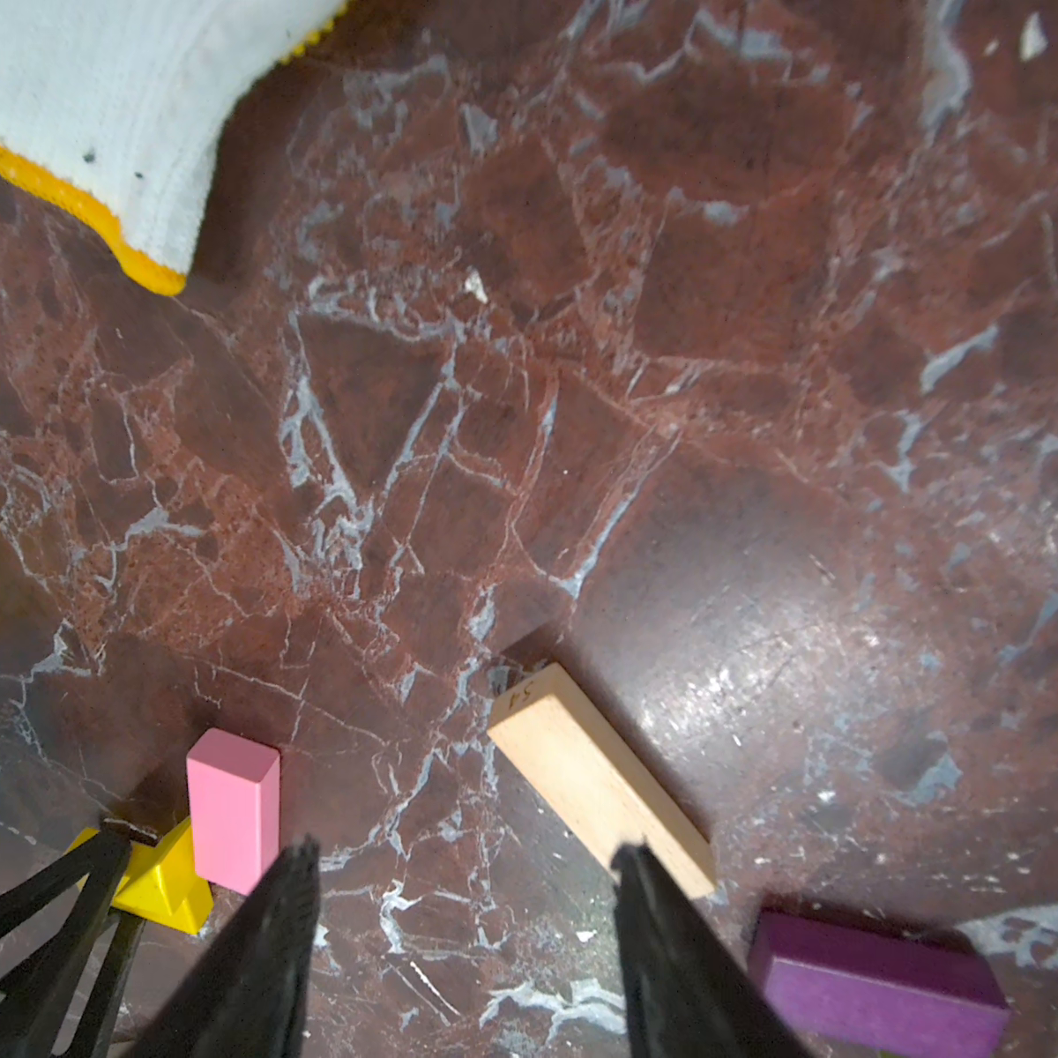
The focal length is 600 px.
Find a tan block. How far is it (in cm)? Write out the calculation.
Location: (596, 778)
Edges: (511, 684), (696, 899)
Apparent size = √((696 − 511)² + (899 − 684)²) = 284 px
True size ≈ 7.9 cm
Distance = focal length × true size ÷ apparent size = 600 × 7.9 ÷ 284 = 16.7 cm
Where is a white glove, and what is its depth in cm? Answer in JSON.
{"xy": [109, 120], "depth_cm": 13.2}
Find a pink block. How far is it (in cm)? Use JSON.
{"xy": [234, 807], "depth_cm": 21.1}
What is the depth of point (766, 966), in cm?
17.8
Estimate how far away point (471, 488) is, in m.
0.158
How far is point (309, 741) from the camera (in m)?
0.211
